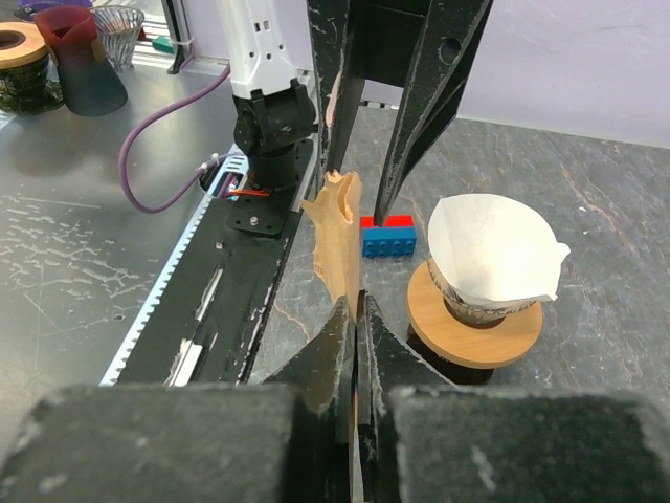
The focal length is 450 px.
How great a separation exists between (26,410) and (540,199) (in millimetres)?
643

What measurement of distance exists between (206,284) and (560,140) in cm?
59.4

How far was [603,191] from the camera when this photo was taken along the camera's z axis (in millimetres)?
640

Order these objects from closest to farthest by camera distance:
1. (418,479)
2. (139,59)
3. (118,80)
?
(418,479)
(118,80)
(139,59)

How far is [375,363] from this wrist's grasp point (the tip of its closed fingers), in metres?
0.061

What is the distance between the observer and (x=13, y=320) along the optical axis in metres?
0.481

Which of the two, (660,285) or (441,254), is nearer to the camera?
(441,254)

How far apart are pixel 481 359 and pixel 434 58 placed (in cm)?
25.9

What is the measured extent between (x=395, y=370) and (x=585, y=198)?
65.7 cm

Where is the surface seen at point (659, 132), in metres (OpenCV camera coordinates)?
(0.586, -0.215, 0.778)

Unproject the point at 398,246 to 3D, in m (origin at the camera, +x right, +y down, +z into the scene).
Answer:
(0.076, -0.006, 0.537)

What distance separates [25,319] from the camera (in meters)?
0.482

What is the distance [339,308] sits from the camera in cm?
12.7

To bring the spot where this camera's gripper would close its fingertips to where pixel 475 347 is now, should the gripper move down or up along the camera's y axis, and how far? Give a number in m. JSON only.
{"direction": "down", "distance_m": 0.062}

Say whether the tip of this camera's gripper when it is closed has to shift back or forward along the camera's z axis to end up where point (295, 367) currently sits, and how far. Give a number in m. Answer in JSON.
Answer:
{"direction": "back", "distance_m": 0.062}

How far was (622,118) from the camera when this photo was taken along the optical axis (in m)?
0.773

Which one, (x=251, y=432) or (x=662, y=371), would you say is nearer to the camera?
(x=251, y=432)

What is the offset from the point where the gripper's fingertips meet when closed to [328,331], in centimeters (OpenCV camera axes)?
(-0.9, 0.2, -4.0)

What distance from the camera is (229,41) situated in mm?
470

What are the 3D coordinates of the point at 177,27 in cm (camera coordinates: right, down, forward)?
(-27.3, -38.9, 80.2)

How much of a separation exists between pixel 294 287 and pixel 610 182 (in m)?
0.499

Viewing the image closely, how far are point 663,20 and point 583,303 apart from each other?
0.478 m

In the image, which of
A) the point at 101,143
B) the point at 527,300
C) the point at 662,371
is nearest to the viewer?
the point at 527,300

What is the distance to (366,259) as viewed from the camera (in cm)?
54.8

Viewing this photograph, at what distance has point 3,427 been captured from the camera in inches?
16.22

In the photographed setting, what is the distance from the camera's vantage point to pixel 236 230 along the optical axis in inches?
22.44
